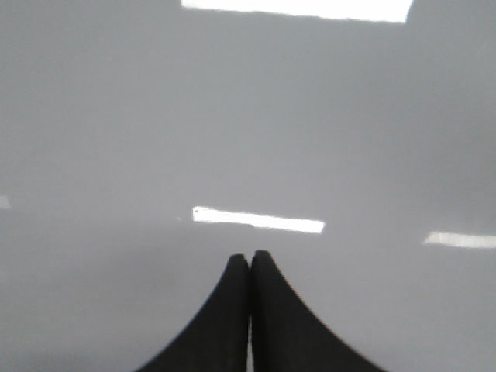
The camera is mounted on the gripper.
(1) Which direction and how far sideways to align the fingertips with the board at [348, 116] (mm)?
Solution: 54 millimetres right
(2) For the gripper to line up with the board at [348, 116], what vertical move in the tool frame is needed (mm)?
Solution: 30 millimetres up
(3) How far in front of the tool tip does the board at [348, 116] sit along the gripper's pointing direction, ignoring sideways offset (mm)?
Solution: 105 millimetres
